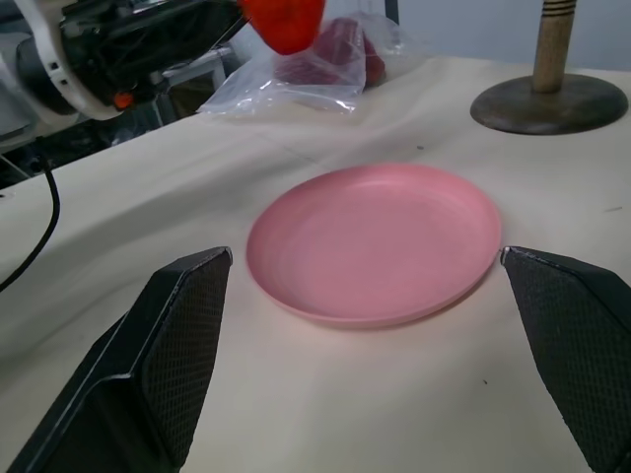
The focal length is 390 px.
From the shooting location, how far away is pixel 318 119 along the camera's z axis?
0.592 m

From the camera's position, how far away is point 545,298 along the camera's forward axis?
8.3 centimetres

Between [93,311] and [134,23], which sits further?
[93,311]

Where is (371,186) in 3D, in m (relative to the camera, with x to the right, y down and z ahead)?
(0.059, -0.047, 0.374)

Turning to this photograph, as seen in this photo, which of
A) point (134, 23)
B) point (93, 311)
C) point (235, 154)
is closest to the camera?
point (134, 23)

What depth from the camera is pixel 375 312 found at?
25.6 cm

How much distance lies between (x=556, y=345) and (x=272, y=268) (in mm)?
245

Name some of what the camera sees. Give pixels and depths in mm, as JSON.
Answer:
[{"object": "plate", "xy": [374, 241], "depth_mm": 318}]

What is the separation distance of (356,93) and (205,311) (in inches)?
19.32

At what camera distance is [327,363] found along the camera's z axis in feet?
0.782

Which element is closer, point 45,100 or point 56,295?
point 45,100

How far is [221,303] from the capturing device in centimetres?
9.2

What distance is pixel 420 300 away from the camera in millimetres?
257

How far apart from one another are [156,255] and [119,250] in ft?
0.157

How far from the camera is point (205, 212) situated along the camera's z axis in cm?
42.2

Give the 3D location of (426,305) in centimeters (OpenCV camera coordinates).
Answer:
(7.4, 4.5, 24.7)

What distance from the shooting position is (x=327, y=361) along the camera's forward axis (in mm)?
240
